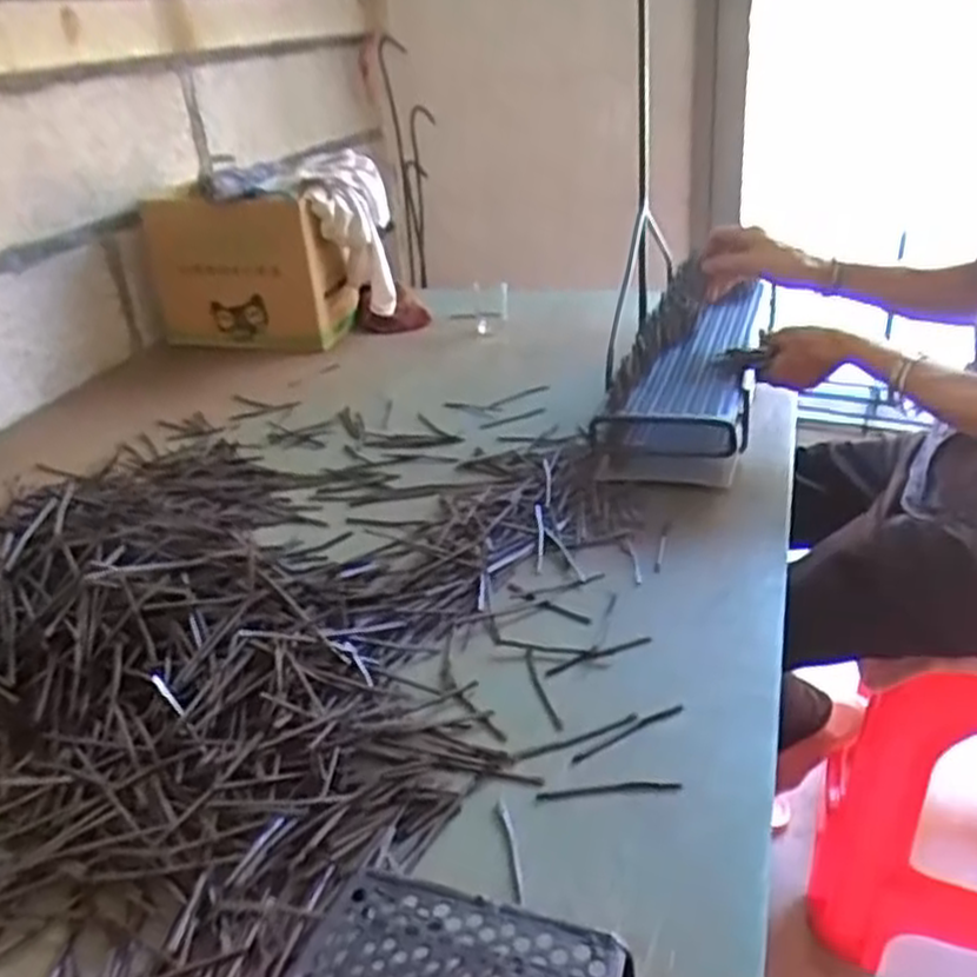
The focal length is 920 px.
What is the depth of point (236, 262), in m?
1.417
